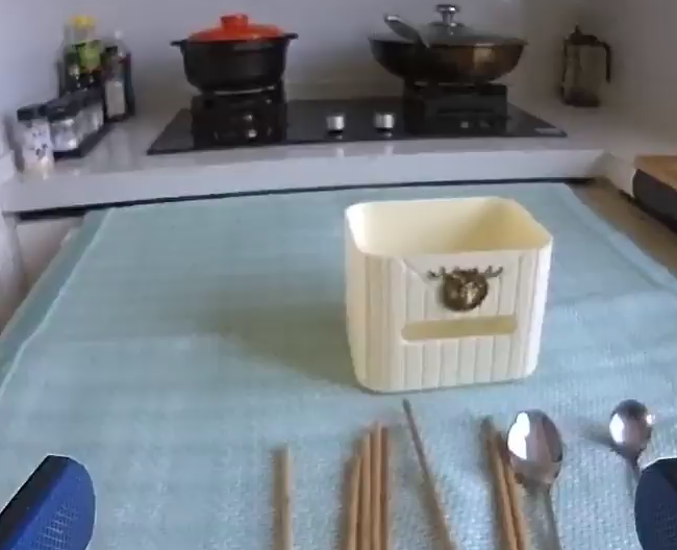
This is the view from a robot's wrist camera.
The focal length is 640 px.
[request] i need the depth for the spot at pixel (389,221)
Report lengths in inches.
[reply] Relative to the camera, the spot at pixel (389,221) sits at a depth of 23.1 in.
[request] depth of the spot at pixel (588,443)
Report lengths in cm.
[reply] The spot at pixel (588,443) sits 45.8 cm from the camera.
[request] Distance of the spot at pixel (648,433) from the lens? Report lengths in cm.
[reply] The spot at pixel (648,433) sits 44.1 cm from the camera.
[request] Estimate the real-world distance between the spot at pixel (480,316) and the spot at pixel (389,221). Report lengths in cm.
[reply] Straight-line distance, the spot at pixel (480,316) to the spot at pixel (389,221): 13.5 cm.
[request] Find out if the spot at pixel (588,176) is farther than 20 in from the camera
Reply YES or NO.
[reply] YES.
